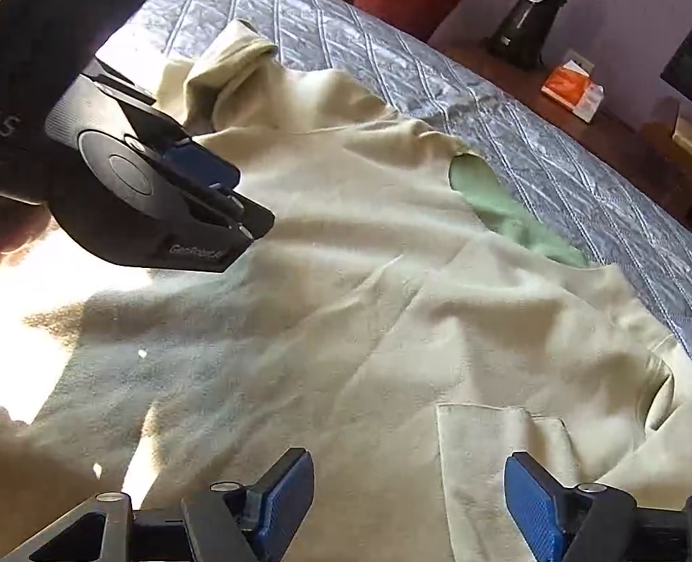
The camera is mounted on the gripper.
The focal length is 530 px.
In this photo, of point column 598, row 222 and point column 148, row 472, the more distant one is point column 598, row 222.
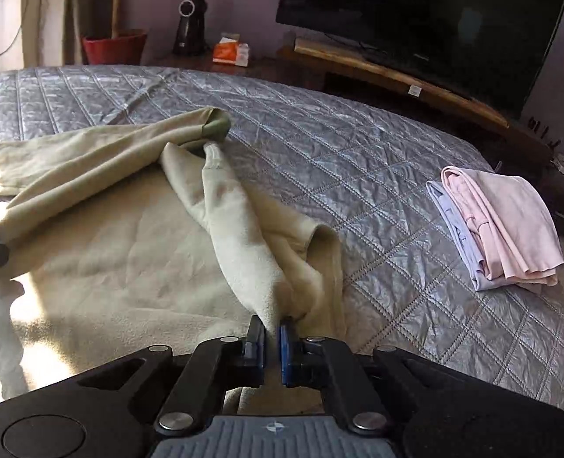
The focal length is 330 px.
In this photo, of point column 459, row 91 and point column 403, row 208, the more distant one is point column 459, row 91.
